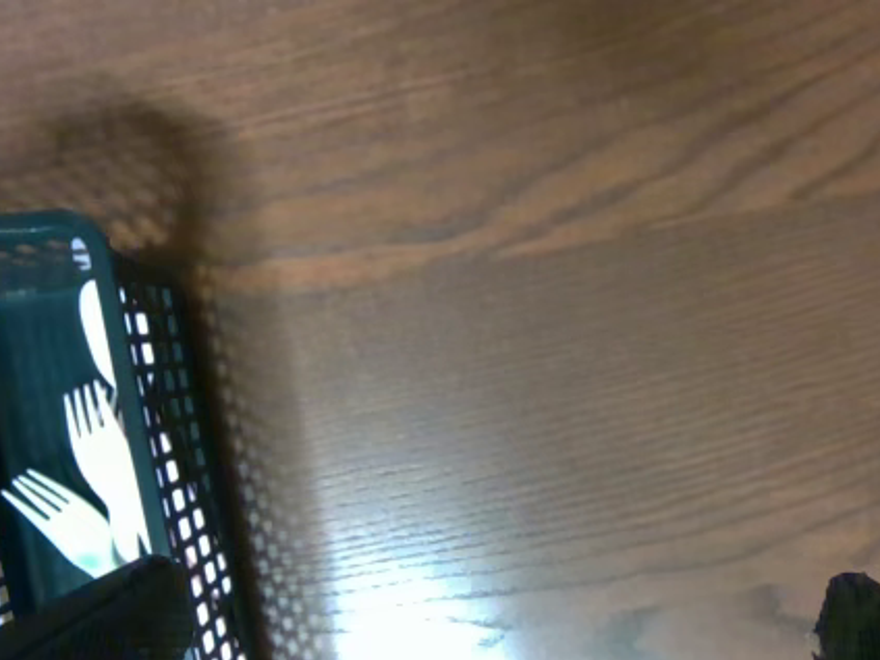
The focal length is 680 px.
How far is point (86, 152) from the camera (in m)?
0.319
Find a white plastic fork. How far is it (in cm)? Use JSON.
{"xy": [59, 511], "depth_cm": 31.4}
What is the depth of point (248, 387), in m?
0.325
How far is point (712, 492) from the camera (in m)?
0.325
